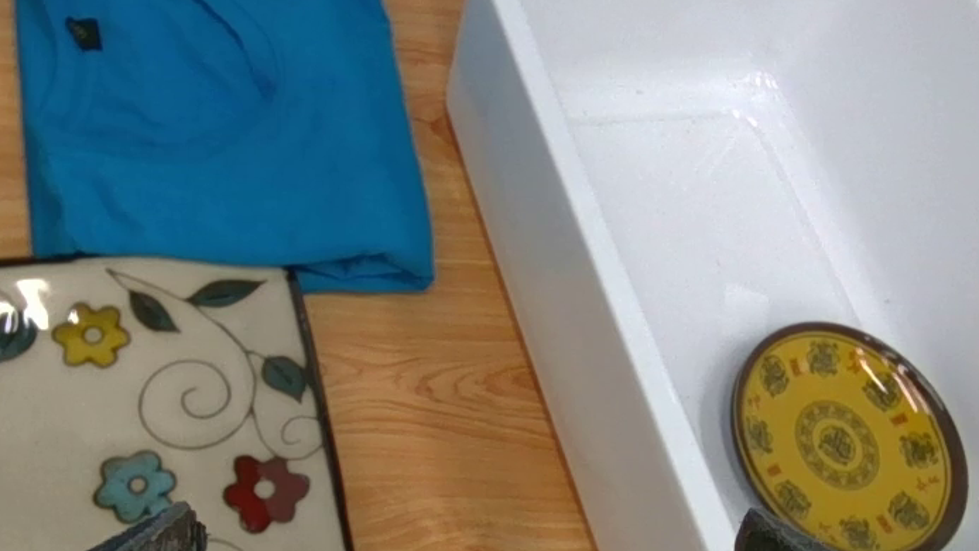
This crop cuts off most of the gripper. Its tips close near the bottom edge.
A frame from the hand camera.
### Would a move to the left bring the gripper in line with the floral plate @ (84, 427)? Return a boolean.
True

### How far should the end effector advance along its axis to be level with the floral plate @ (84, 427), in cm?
Roughly 19.0 cm

